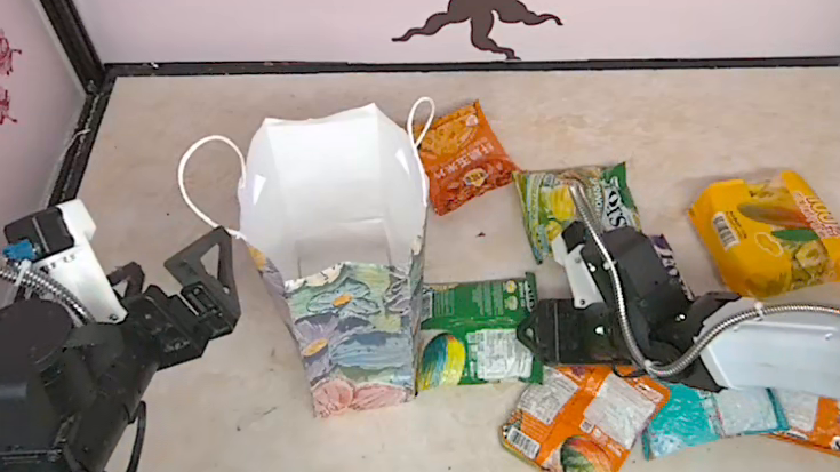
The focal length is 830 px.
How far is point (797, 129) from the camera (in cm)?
116.6
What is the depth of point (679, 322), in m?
0.703
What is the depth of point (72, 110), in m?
1.231
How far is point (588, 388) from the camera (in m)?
0.892
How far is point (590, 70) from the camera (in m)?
1.234
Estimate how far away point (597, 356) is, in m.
0.831
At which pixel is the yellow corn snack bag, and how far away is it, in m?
(764, 232), 0.986 m
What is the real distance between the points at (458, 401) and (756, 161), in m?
0.524
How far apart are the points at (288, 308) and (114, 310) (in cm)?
17.7
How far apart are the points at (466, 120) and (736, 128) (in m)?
0.383
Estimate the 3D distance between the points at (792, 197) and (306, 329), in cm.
61.8
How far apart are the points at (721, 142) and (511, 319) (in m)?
0.430
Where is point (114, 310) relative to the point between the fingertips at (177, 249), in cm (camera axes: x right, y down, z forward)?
-1.0, 2.9, -10.0
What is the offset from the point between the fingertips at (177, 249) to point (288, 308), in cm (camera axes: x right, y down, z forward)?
8.0, 5.7, 4.9
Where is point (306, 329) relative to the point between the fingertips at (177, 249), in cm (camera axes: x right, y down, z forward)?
9.1, 8.3, 8.1
